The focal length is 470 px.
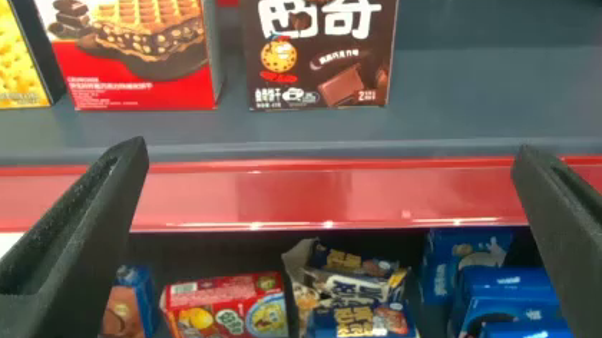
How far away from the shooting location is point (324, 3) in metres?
0.270

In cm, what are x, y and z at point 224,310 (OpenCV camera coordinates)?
(-9.0, 16.5, 54.4)

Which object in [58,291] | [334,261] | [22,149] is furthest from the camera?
[334,261]

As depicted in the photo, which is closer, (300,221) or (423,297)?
(300,221)

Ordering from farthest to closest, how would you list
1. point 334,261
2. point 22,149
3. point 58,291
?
point 334,261 → point 22,149 → point 58,291

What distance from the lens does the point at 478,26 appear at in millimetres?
424

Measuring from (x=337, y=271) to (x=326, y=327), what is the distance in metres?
0.067

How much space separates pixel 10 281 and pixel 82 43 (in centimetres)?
24.7

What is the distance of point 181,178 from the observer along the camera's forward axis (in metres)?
0.268

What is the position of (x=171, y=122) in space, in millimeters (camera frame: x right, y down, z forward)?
(-84, -30, 305)

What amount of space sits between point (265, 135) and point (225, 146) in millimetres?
29

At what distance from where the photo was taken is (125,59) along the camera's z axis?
29.5 cm

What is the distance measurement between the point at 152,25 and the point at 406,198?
0.181 m

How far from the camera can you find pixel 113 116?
0.313 metres

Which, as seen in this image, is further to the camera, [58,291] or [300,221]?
[300,221]

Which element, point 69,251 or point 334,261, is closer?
point 69,251

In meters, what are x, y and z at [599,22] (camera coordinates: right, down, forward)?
(0.265, -0.130, 0.427)

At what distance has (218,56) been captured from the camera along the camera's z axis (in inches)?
12.57

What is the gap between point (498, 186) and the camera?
0.888 ft

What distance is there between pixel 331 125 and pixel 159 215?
118 millimetres

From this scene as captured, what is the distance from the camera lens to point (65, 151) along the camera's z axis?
10.76 inches

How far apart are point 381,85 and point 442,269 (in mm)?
353

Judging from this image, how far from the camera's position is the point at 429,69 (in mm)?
359
